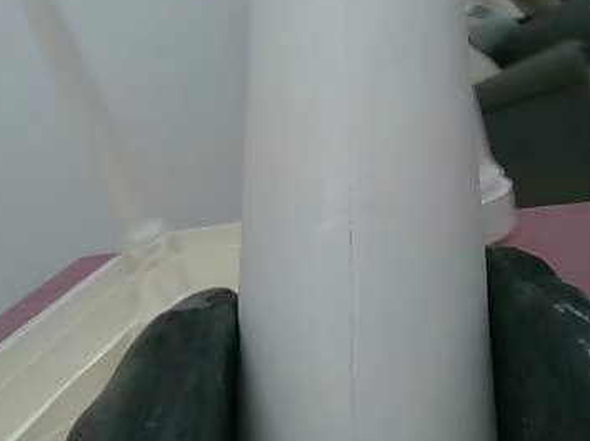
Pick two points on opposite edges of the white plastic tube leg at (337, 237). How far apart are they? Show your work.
True size ≈ 3.0 cm
Opposite edges: (244, 237), (480, 237)
Size in the image = 480 − 244 = 236 px
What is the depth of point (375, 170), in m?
0.081
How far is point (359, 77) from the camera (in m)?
0.083
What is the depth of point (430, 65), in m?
0.087
